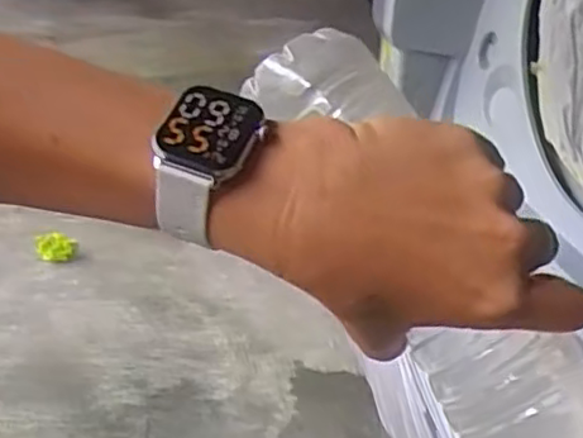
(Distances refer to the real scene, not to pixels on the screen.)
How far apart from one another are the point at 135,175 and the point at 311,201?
73 mm

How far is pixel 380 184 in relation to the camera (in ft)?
1.035

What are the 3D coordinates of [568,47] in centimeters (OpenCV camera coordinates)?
(20.4, -12.6, 58.0)

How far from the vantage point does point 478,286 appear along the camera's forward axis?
0.318 m

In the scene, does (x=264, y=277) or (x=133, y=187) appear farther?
(x=264, y=277)

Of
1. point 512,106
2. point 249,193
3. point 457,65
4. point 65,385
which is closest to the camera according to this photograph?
point 249,193

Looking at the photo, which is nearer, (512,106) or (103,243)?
(512,106)

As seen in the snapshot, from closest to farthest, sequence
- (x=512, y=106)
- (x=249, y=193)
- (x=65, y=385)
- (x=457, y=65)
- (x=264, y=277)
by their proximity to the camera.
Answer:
1. (x=249, y=193)
2. (x=512, y=106)
3. (x=457, y=65)
4. (x=65, y=385)
5. (x=264, y=277)

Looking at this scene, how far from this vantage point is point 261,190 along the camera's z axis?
1.045 feet

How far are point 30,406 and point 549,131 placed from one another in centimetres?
103.8

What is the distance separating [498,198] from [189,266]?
145.9cm

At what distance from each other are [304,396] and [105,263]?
1.968 ft

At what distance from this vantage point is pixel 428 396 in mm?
565

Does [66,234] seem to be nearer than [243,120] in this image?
No

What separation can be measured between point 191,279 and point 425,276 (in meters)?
1.428

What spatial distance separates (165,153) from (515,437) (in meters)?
0.191

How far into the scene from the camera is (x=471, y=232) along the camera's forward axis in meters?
0.315

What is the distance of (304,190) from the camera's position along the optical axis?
0.316 metres

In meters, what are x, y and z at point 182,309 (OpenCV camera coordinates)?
(-0.222, 0.185, 1.640)

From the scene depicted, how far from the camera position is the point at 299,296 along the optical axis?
161.1cm

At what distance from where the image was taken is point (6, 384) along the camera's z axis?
54.47 inches

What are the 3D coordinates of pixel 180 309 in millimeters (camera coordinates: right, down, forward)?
(-228, 186, 1645)

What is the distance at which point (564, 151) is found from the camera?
1.887 ft
